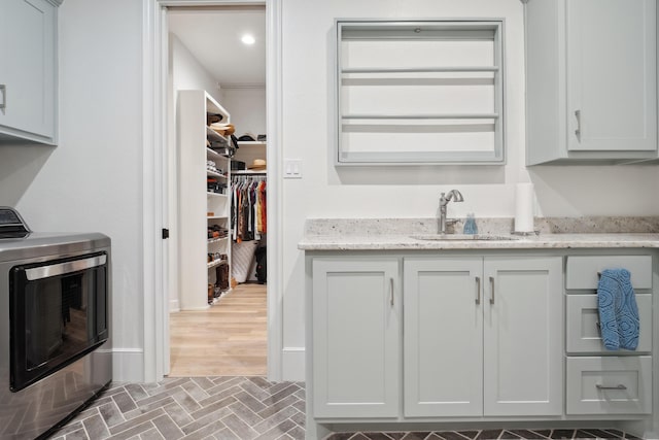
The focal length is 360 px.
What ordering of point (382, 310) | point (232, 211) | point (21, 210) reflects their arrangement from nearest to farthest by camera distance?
point (382, 310) < point (21, 210) < point (232, 211)

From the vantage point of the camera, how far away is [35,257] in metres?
1.56

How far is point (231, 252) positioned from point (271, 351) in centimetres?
293

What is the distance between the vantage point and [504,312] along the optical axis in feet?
5.25

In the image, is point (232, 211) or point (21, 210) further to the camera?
point (232, 211)

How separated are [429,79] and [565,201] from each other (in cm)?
110

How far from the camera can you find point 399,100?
2.18 metres

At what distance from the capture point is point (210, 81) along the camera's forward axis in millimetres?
4980

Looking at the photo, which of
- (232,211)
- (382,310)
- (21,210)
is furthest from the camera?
(232,211)

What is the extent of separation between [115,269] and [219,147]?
8.94 ft

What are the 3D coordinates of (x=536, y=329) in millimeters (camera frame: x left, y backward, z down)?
(-932, -1604, 491)

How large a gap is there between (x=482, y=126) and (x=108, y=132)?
7.44 ft

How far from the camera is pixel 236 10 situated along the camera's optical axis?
2.25 metres

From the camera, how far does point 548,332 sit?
1604 mm

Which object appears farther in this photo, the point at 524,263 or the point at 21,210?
the point at 21,210

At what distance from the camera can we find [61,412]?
1696 mm

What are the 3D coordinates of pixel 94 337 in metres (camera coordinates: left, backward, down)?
(1.29, -1.96, 0.64)

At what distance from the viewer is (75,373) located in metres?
1.80

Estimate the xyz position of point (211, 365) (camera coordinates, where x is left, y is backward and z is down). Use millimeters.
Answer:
(784, -2373, 965)

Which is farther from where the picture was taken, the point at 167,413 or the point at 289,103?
the point at 289,103

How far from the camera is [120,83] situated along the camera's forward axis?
216cm

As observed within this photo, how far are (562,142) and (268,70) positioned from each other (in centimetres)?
167

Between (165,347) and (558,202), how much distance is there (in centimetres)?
257
